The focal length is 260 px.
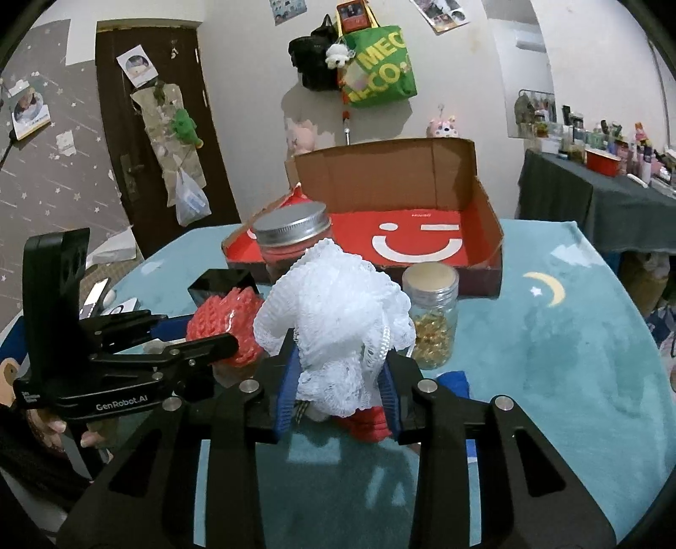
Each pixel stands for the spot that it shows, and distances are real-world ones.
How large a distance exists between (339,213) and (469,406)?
497 mm

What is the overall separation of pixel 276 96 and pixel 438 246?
1382 mm

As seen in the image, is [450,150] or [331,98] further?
[331,98]

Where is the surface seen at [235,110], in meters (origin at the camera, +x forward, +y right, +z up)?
(1.349, -0.638, 1.011)

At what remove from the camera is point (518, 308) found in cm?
21.7

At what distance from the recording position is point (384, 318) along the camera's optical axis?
0.10m

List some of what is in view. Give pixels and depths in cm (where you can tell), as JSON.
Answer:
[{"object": "bath pouf", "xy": [338, 320], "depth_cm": 9.6}, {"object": "soft teal blanket", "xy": [570, 359]}, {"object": "open cardboard box", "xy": [485, 210]}]

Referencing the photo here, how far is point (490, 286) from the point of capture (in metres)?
0.23

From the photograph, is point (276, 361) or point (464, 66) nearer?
point (276, 361)

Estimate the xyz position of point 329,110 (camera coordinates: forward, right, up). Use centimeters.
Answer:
(118.7, -3.4, 83.0)

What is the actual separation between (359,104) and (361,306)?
1.19 metres

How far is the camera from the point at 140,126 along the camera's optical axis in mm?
947

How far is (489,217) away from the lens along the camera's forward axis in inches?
10.51

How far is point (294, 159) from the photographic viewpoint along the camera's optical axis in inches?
19.88

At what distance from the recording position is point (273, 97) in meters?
1.23

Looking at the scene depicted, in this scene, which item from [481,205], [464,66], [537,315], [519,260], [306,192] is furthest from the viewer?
[464,66]

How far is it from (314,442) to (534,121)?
143.0 centimetres

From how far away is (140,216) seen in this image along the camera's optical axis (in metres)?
1.06
